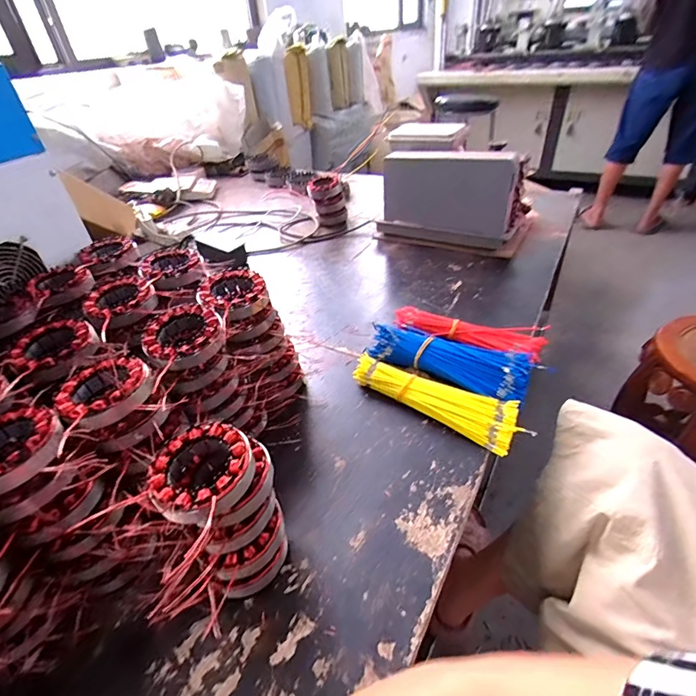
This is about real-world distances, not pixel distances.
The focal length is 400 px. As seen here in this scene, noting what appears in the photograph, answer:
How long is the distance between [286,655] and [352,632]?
63 millimetres

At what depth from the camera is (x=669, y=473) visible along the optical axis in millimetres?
438

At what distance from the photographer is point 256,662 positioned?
36.3 cm

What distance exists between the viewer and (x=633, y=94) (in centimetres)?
175.0

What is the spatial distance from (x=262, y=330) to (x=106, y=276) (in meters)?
0.29

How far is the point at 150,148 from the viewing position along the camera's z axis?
1.50m

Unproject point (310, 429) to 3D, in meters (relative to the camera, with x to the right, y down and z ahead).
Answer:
(-0.053, 0.116, 0.572)

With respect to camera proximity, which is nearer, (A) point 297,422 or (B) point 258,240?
(A) point 297,422

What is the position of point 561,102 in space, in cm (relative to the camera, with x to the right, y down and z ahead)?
(118.4, -136.3, 224.3)

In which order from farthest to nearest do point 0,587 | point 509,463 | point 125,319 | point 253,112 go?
point 253,112, point 509,463, point 125,319, point 0,587

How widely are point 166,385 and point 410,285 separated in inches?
21.45

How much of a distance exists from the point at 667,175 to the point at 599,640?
7.852 feet

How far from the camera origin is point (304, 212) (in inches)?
46.75

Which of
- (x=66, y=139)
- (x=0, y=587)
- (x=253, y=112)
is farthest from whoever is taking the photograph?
(x=253, y=112)

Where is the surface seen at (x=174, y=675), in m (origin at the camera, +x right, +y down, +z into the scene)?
(-0.157, 0.295, 0.365)

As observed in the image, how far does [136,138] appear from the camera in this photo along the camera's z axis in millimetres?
1501

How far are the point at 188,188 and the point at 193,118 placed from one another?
39.3cm

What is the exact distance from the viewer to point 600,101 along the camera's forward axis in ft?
6.71

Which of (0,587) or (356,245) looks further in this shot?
(356,245)

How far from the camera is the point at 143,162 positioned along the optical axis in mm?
1508

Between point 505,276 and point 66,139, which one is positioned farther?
point 66,139

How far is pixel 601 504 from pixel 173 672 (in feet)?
1.55

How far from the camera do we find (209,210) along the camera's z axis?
49.99 inches
